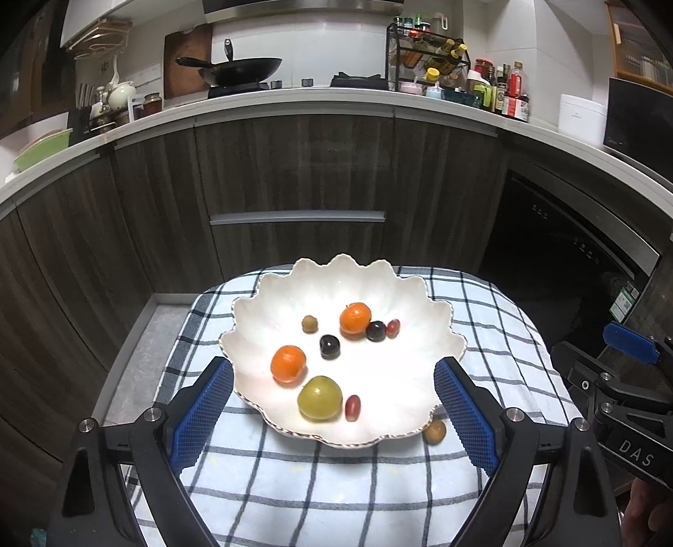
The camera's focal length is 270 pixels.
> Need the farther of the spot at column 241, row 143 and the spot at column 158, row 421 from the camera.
I think the spot at column 241, row 143.
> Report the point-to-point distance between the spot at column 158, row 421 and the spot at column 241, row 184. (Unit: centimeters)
Straight line: 81.4 cm.
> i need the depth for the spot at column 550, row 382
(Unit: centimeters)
Roughly 28.0 cm from the viewpoint.
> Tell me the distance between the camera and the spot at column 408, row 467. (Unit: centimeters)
Roughly 22.2 cm from the viewpoint.
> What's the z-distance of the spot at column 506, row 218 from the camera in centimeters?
I'd estimate 74.6 cm.
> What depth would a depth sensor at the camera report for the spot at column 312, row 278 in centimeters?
I'd say 40.2 cm.
